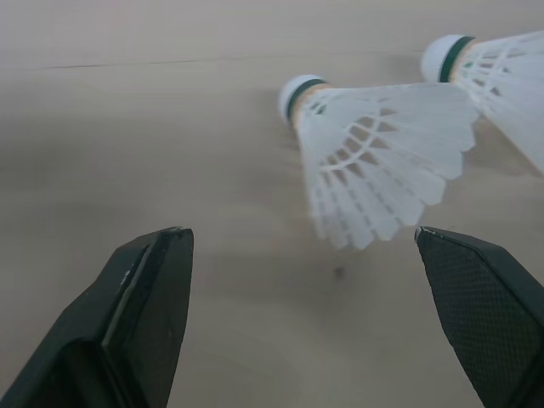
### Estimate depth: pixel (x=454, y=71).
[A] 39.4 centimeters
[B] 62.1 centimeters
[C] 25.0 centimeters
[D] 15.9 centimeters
[D]

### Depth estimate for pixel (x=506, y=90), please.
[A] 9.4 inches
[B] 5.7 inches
[B]

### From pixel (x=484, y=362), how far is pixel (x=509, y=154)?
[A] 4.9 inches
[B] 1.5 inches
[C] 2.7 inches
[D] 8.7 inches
[A]

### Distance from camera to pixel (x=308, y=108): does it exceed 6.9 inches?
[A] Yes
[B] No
[B]

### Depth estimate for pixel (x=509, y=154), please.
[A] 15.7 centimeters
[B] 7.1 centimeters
[A]

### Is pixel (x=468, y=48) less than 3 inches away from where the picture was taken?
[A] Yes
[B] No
[B]

